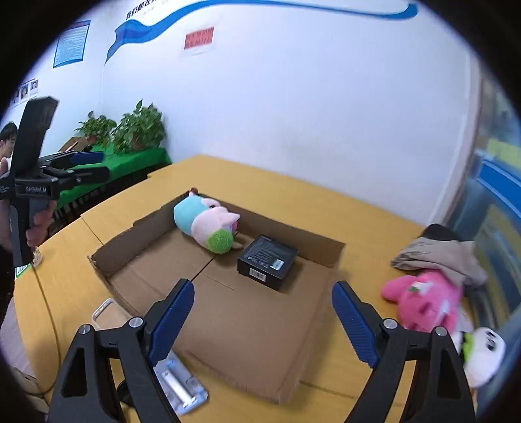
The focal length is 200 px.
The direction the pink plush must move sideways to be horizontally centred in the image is left.
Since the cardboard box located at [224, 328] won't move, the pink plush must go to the left in the image to meet it.
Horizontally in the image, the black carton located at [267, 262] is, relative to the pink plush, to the left.
